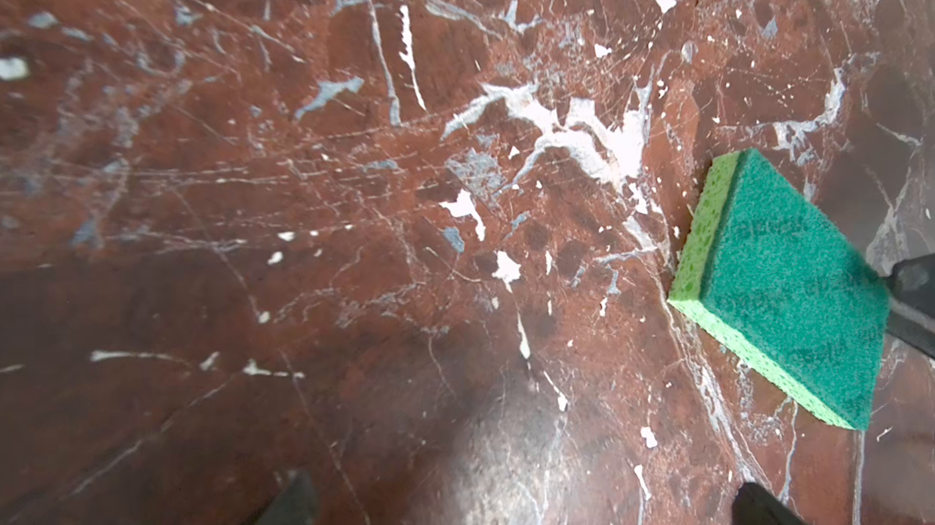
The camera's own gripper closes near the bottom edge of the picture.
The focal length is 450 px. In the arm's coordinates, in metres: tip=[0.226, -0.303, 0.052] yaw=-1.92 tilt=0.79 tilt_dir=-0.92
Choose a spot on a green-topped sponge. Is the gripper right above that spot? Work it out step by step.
Green-topped sponge: at (776, 286)
Spot straight below the gripper: (446, 464)
Offset right in the picture ≈ 0.132 m
Offset up in the picture ≈ 0.053 m
Picture right, in the arm's axes = (cos(yaw), sin(yaw)) = (cos(-1.92), sin(-1.92)) = (-0.342, -0.940)
Picture up, in the arm's axes = (-sin(yaw), cos(yaw)) = (0.940, -0.342)
Move = offset right × picture right + offset up × picture up = 0.132 × (-0.342, -0.940) + 0.053 × (0.940, -0.342) = (0.005, -0.142) m
New position = tip + move = (0.226, -0.303) + (0.005, -0.142) = (0.231, -0.445) m
Length of the move = √(0.005² + (-0.142)²) = 0.142 m
Lined up (within 0.02 m)? 0.142 ≥ 0.02, so no
